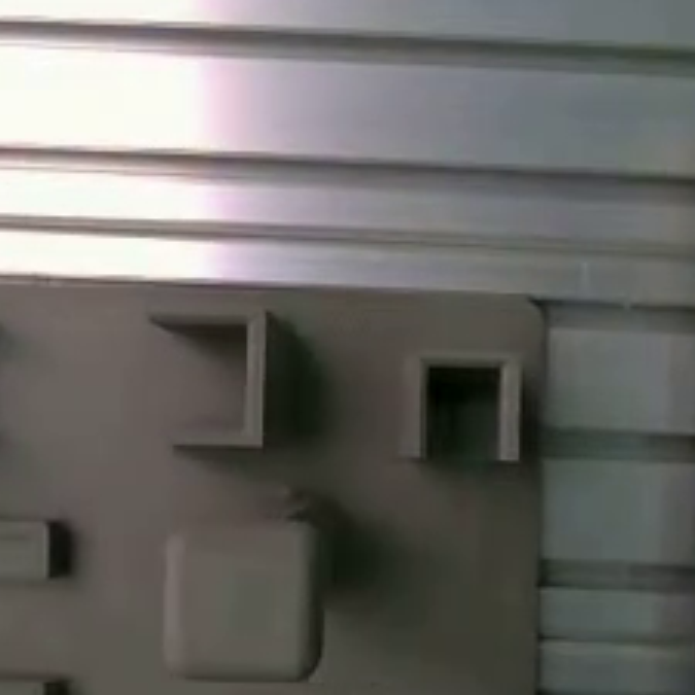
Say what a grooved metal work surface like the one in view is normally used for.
It is normally used to support and hold parts or fixtures in place during work.
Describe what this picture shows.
A grey plate with raised blocks and open-sided frames sits on a grooved, shiny metal surface.
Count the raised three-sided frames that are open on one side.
Two
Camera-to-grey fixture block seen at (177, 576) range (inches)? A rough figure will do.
9
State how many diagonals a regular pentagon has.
A regular pentagon has five diagonals.
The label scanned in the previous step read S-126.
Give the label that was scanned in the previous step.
S-126
